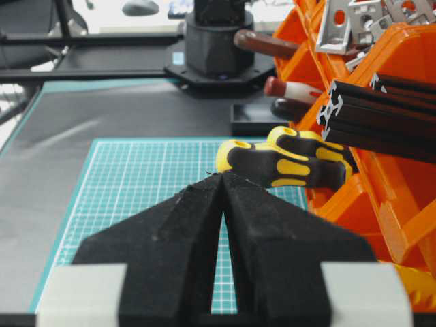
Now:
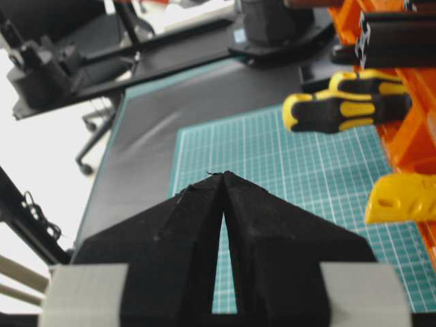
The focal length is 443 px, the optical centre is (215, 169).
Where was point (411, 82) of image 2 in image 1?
[363, 163]
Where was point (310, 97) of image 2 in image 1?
[250, 146]
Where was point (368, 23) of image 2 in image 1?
[340, 95]
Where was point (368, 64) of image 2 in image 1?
[330, 135]
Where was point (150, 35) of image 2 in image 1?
[83, 33]
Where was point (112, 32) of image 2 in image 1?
[43, 18]
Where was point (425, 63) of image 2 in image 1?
[386, 148]
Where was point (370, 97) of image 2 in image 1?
[306, 159]
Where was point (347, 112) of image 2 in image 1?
[282, 170]
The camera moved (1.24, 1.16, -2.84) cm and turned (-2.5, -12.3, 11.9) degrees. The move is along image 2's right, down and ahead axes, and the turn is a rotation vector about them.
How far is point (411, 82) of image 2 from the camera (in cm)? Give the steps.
Same point in image 1: (363, 163)
Lens distortion: small
Corrected for the turn = (363, 163) rotated by (2.5, 12.3, -11.9) degrees = (472, 98)
Shift in x = 472 − 411 = 61 px
Pixels from centre = 472 − 215 = 257 px
Depth = (focal length × move right − pixels from centre × move ahead) / shift = (443 × 1.24 − 257 × (-2.84)) / 61 = (549.32 − (-729.88)) / 61 = 1279.2 / 61 = 21.0 cm
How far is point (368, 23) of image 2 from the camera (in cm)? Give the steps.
Same point in image 1: (340, 95)
Lens distortion: small
Corrected for the turn = (340, 95) rotated by (2.5, 12.3, -11.9) degrees = (430, 31)
Shift in x = 430 − 368 = 62 px
Pixels from centre = 430 − 215 = 215 px
Depth = (focal length × move right − pixels from centre × move ahead) / shift = (443 × 1.24 − 215 × (-2.84)) / 62 = (549.32 − (-610.6)) / 62 = 1159.92 / 62 = 18.7 cm
